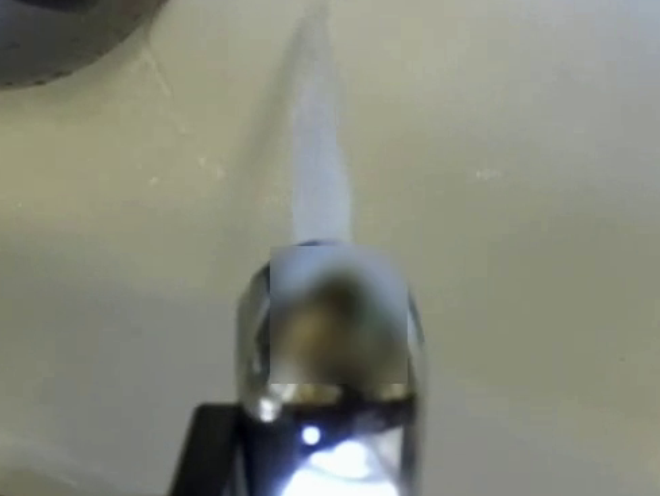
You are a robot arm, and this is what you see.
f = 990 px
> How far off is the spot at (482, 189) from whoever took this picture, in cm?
52.1 centimeters
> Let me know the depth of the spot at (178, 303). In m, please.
0.521 meters
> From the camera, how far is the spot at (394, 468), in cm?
14.9 centimeters
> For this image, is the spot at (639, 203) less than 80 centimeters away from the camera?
yep
